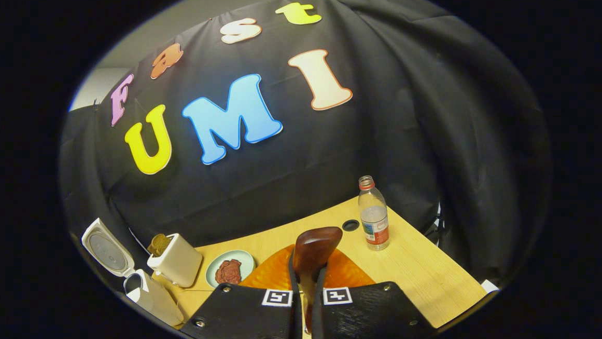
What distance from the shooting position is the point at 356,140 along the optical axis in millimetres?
588

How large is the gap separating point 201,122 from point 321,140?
472mm

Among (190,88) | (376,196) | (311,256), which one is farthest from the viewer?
(190,88)

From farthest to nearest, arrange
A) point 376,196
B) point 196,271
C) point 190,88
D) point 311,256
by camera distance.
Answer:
point 190,88 > point 196,271 > point 376,196 > point 311,256

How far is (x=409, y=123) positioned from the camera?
0.516 metres

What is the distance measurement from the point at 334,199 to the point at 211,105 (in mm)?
641

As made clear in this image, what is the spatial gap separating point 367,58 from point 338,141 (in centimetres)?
43.1

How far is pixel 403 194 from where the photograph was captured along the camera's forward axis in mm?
591

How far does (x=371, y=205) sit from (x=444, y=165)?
1.487ft

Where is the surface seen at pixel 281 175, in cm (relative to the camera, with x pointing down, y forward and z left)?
(2.6, 60.9, 7.3)

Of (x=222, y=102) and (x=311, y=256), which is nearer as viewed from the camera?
(x=311, y=256)

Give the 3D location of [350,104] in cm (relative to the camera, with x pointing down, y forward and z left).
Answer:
(-27.4, 55.5, -18.3)

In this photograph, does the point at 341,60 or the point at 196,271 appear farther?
the point at 341,60

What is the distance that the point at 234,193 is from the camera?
24.10 inches

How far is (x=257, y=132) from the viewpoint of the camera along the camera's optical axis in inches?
22.65

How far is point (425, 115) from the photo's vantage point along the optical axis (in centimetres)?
46.2

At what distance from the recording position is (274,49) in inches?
19.71

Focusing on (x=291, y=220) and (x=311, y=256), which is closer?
(x=311, y=256)

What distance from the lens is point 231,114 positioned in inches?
21.73

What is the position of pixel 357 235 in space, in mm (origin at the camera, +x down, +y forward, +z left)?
(206, 408, -156)

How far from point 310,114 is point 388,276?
1.953ft

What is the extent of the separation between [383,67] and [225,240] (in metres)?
1.099

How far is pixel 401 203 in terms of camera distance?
600 millimetres
